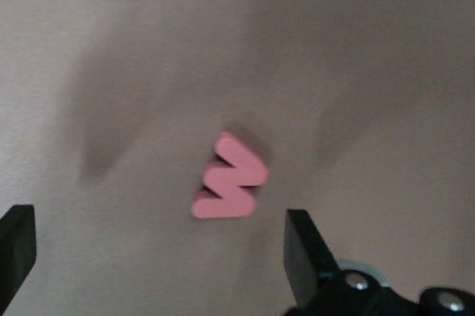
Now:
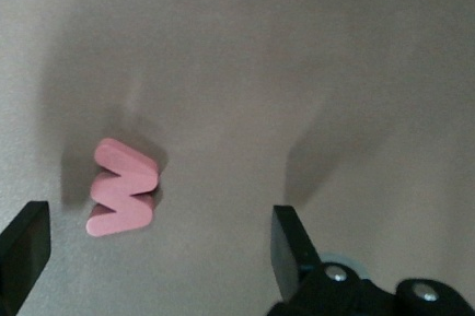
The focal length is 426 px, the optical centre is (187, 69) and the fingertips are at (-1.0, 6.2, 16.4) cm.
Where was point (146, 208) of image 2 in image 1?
[250, 200]
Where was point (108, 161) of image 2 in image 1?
[227, 152]
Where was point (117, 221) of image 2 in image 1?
[222, 207]
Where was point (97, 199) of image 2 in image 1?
[208, 184]
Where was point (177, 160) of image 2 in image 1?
[281, 162]
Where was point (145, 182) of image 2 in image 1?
[254, 176]
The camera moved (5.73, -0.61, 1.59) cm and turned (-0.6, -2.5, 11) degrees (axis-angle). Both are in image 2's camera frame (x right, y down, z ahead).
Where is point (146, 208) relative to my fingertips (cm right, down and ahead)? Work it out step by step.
In image 1: (250, 200)
Lens distortion: small
With the camera's turn undone = (250, 200) rotated by (0.6, 2.5, -11) degrees = (292, 180)
Parallax in x = 292 − 146 = 146 px
Pixels from centre = 292 − 187 = 105 px
Depth = (focal length × move right − pixels from centre × move ahead) ÷ parallax = (426 × 5.73 − 105 × 1.59) ÷ 146 = (2440.98 − 166.95) ÷ 146 = 2274.03 ÷ 146 = 15.6 cm
Right of the camera = (x − centre x) × depth ÷ focal length = (146 − 187) × 15.6 ÷ 426 = -1.5 cm
Down from the camera = (y − centre y) × depth ÷ focal length = (208 − 69) × 15.6 ÷ 426 = 5.1 cm
Offset = (right, down, depth) − fingertips = (-1.5, 5.1, 15.6) − (-1.0, 6.2, 16.4) = (-0.5, -1.1, -0.8) cm
Is that point where the fingertips would close? maybe
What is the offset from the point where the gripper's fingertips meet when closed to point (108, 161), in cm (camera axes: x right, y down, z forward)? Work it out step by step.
In image 1: (227, 152)
Lens distortion: small
With the camera's turn undone = (227, 152) rotated by (0.6, 2.5, -11) degrees = (260, 137)
Parallax in x = 260 − 108 = 152 px
Pixels from centre = 260 − 187 = 73 px
Depth = (focal length × move right − pixels from centre × move ahead) ÷ parallax = (426 × 5.73 − 73 × 1.59) ÷ 152 = (2440.98 − 116.07) ÷ 152 = 2324.91 ÷ 152 = 15.3 cm
Right of the camera = (x − centre x) × depth ÷ focal length = (108 − 187) × 15.3 ÷ 426 = -2.8 cm
Down from the camera = (y − centre y) × depth ÷ focal length = (161 − 69) × 15.3 ÷ 426 = 3.3 cm
Offset = (right, down, depth) − fingertips = (-2.8, 3.3, 15.3) − (-1.0, 6.2, 16.4) = (-1.8, -2.9, -1.1) cm
Is that point where the fingertips would close? no
